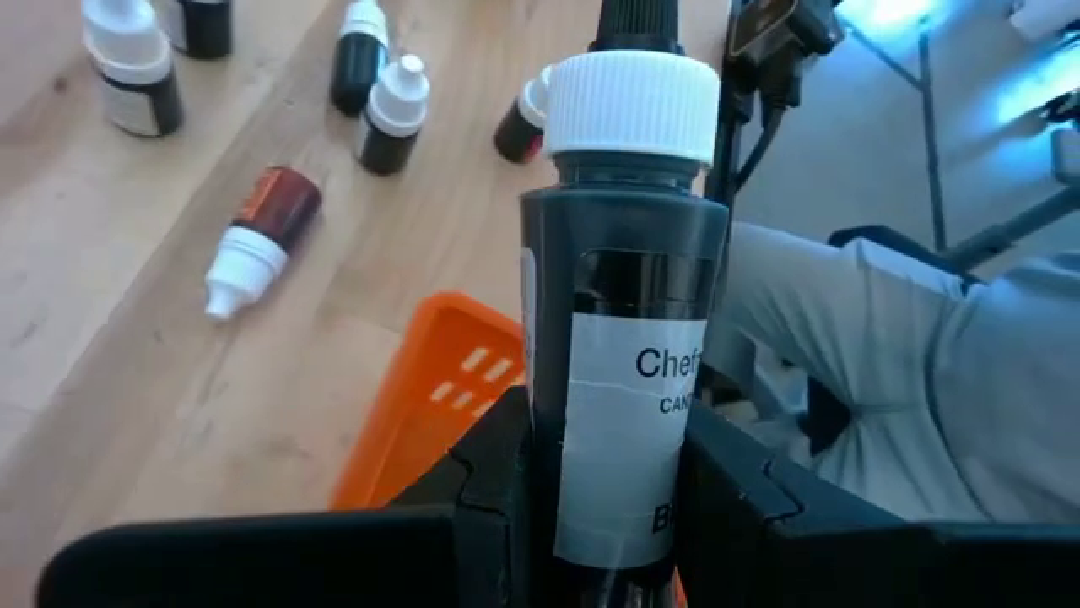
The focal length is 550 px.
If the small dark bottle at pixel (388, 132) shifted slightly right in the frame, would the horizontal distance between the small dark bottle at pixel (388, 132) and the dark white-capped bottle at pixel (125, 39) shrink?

No

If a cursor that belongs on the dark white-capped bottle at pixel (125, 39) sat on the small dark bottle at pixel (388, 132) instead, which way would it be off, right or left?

Right

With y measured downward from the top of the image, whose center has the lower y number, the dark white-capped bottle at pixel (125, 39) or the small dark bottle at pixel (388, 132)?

The dark white-capped bottle

